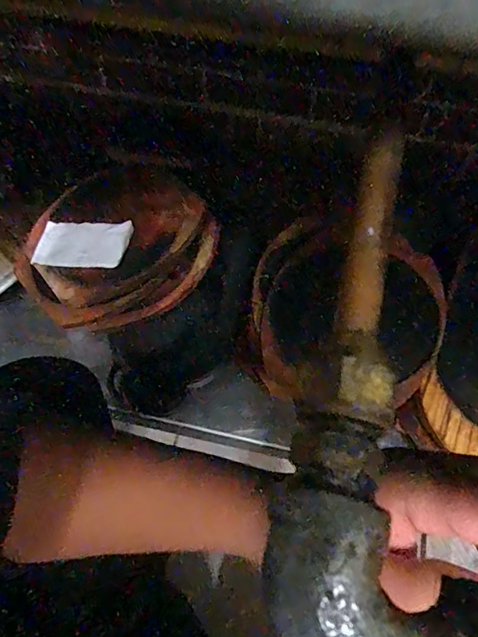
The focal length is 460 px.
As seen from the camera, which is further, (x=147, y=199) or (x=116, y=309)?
(x=147, y=199)

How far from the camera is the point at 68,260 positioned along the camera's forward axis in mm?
608

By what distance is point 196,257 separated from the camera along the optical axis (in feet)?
1.944

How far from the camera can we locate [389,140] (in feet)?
1.983

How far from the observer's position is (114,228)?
0.617m

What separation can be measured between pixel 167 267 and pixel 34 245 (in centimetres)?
21.0

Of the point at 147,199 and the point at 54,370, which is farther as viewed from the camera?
the point at 147,199

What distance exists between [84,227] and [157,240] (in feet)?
0.366

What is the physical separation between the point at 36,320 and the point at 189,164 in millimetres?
325

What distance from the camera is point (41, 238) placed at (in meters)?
0.629

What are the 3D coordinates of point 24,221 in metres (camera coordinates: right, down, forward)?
(-0.303, -0.137, 0.655)

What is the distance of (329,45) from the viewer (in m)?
0.516

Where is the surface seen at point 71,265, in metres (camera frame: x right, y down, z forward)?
(-0.220, -0.070, 0.607)

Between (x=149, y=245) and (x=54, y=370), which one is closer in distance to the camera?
(x=54, y=370)

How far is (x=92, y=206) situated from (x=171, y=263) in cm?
21.1

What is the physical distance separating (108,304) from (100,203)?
21.6 cm

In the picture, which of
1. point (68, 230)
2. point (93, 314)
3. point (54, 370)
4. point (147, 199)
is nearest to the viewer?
point (54, 370)

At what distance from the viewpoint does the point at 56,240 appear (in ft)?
2.040

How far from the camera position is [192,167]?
2.334 ft

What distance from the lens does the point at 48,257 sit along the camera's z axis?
613mm

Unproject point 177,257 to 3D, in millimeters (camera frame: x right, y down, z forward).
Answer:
(-78, -79, 592)

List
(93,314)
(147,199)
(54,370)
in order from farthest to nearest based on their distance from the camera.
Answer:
1. (147,199)
2. (93,314)
3. (54,370)

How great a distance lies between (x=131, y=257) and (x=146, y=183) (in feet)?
0.582
